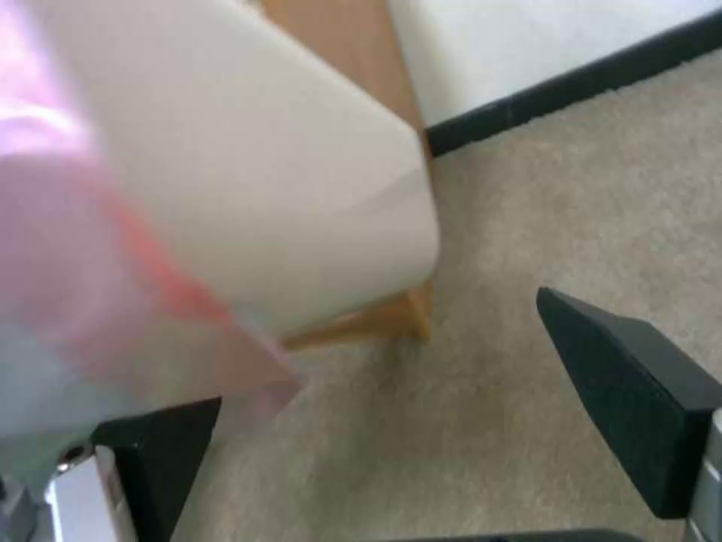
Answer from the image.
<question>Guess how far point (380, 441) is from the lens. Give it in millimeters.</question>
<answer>530</answer>
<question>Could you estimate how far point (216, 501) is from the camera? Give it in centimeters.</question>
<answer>61.3</answer>
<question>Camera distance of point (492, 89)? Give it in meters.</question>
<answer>0.661</answer>
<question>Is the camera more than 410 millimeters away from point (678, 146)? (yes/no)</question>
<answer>Yes</answer>
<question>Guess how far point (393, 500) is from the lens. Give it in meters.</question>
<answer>0.485</answer>
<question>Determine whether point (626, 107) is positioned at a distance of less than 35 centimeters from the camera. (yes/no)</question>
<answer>No</answer>
